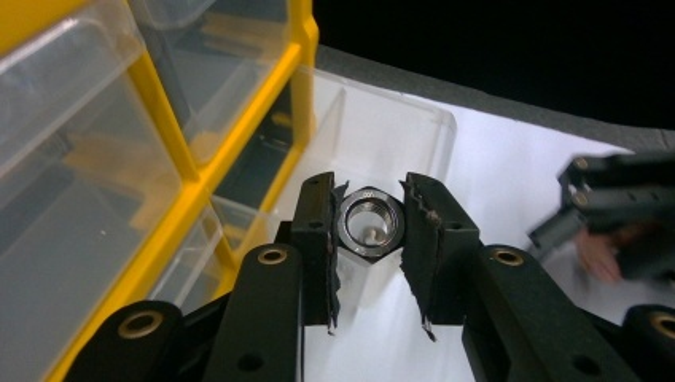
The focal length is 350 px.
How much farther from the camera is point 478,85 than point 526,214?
Roughly 88.0 cm.
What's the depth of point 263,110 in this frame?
Roughly 19.8 cm.
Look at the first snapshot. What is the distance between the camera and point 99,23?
Roughly 8.6 cm.
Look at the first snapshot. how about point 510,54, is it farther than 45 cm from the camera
Yep.
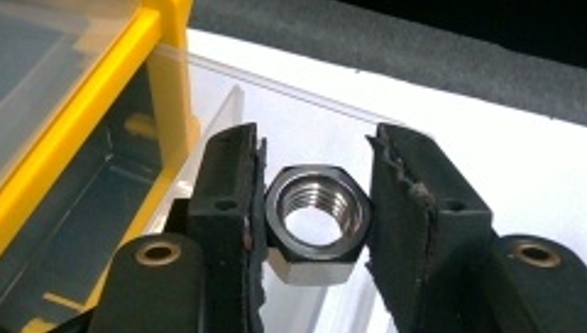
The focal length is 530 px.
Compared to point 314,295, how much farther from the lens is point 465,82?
Roughly 86.7 cm.
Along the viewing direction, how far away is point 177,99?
Roughly 22.1 cm.
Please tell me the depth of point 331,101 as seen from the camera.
Roughly 19.7 cm.
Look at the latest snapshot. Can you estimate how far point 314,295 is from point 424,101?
Roughly 15.6 cm.
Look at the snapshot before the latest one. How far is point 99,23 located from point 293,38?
Roughly 15.2 cm.
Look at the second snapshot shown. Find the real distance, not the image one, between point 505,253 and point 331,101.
Roughly 13.1 cm.
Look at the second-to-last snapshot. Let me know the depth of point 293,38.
Roughly 22.4 cm.
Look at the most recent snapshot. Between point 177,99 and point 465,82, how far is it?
Roughly 100.3 cm.
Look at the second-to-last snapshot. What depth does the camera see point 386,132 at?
Roughly 25.5 cm.
